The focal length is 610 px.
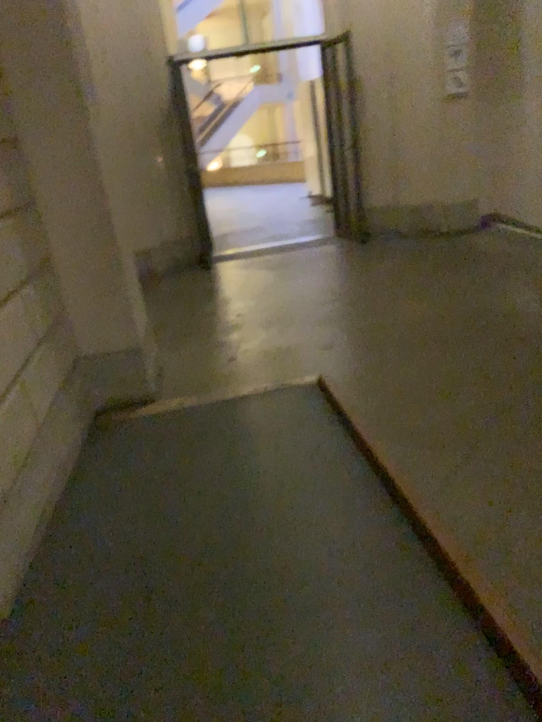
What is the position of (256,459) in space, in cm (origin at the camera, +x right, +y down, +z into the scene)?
(-5, 44, 249)

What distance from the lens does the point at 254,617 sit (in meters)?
1.56

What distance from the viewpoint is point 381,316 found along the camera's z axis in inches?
168

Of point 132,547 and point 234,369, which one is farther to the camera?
point 234,369

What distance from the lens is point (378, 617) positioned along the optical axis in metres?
1.50

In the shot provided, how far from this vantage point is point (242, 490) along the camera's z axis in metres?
2.25

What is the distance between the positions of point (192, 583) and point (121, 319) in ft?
6.01

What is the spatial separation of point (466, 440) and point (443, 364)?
854 millimetres

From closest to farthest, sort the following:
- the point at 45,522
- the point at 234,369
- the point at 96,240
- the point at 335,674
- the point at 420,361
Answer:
the point at 335,674, the point at 45,522, the point at 96,240, the point at 420,361, the point at 234,369

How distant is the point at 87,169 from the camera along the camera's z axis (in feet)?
9.81

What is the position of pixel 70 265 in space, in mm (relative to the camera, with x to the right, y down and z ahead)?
(-1030, -455, 3135)

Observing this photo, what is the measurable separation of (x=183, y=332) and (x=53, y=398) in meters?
1.87

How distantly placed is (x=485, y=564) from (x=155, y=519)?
111 cm

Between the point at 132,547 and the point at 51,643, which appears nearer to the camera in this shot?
the point at 51,643

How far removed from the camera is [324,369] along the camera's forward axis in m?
3.51

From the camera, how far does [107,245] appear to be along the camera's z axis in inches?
124

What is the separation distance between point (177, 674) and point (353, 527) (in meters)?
0.71

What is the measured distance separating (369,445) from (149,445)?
3.37 ft

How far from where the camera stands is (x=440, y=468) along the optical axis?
2.41 metres

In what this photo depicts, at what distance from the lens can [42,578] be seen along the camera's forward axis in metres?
1.88

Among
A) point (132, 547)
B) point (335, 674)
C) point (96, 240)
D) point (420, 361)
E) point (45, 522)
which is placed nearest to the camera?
point (335, 674)

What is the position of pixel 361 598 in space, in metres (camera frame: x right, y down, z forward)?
(0.24, 0.64, 1.58)

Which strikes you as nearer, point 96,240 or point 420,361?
point 96,240
